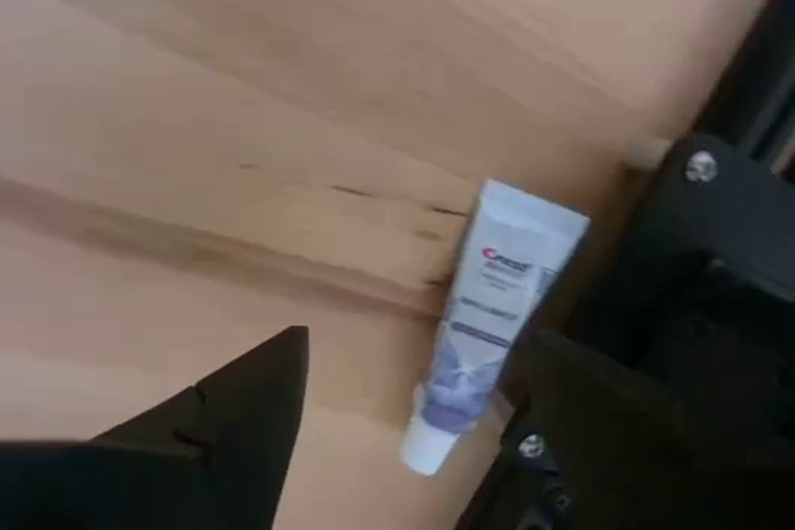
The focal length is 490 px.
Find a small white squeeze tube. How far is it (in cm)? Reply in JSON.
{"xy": [490, 323], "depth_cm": 16.2}
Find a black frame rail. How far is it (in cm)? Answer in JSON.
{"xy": [779, 83], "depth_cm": 16.0}
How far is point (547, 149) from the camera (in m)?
0.16
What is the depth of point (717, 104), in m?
0.17
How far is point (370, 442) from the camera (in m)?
0.18
